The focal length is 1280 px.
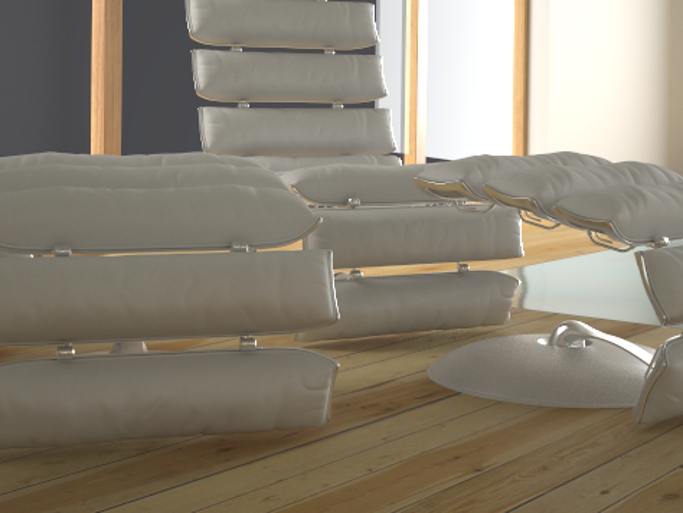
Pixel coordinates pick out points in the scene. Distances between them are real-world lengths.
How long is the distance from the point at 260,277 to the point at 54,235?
33cm

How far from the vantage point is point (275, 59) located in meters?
3.37

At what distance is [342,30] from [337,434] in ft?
5.41

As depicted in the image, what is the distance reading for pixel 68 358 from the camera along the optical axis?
1960 mm

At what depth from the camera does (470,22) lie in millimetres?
6172

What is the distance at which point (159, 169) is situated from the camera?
2.26m

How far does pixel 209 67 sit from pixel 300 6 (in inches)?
13.3

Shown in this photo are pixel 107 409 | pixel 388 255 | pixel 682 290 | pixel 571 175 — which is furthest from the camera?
pixel 388 255

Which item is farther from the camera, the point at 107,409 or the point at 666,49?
the point at 666,49

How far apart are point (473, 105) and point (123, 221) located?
14.4ft

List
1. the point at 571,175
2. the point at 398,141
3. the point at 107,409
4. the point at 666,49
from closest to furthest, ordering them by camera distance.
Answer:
the point at 107,409 → the point at 571,175 → the point at 398,141 → the point at 666,49

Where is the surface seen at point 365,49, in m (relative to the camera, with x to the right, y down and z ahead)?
(0.10, -0.90, 5.52)

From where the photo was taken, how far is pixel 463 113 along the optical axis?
6182 mm

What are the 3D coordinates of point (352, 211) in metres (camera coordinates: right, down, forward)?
(0.02, -0.10, 2.80)

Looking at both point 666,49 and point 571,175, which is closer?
point 571,175

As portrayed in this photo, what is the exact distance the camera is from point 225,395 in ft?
6.55

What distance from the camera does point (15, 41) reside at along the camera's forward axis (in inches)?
160

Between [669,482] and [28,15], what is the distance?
9.48ft

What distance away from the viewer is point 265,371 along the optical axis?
203 cm

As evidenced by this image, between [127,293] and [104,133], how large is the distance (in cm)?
253

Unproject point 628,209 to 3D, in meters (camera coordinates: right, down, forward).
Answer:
(0.49, -0.08, 2.19)

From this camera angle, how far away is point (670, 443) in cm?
208

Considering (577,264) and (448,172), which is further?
(577,264)
